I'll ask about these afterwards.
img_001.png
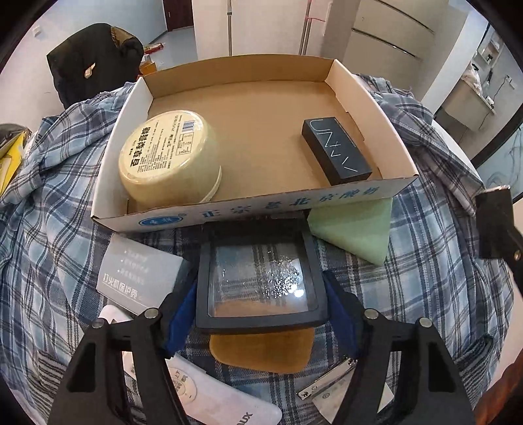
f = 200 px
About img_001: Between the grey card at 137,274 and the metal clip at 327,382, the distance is 0.150 metres.
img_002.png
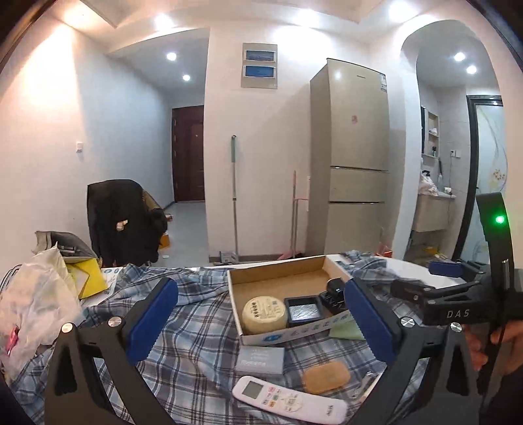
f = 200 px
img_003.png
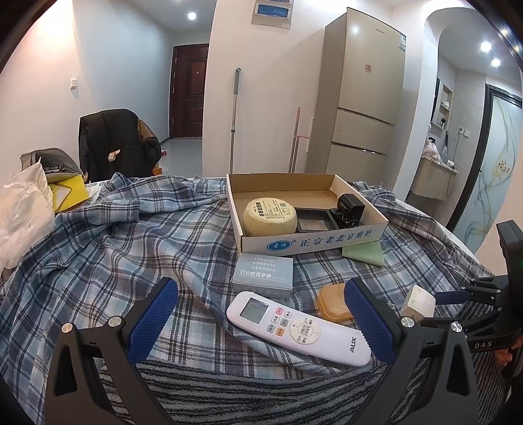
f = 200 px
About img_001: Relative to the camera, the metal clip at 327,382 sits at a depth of 0.102 metres.
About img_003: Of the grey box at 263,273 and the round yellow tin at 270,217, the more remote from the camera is the round yellow tin.
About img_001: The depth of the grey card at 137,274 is 0.108 metres.
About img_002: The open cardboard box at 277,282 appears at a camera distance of 0.438 metres.
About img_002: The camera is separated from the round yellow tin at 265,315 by 0.284 metres.
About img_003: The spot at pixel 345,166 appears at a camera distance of 1.330 metres.
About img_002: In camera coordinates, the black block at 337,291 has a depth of 0.331 metres.
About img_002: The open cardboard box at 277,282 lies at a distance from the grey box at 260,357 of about 0.213 metres.
